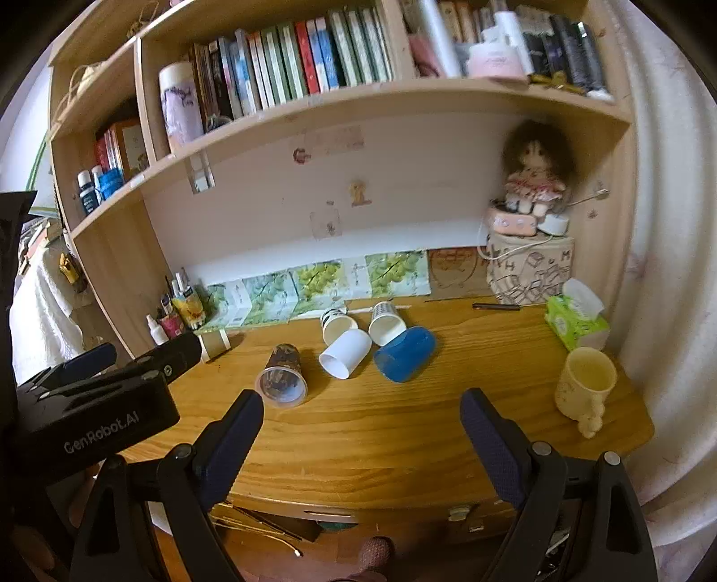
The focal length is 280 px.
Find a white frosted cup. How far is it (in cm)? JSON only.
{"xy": [344, 354], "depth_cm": 48.3}
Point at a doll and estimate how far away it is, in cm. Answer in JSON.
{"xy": [538, 164], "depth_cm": 42.3}
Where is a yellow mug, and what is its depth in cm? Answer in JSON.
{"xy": [588, 376], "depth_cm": 32.2}
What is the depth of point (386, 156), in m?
0.541
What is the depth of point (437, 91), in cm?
24.4
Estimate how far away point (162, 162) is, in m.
0.287
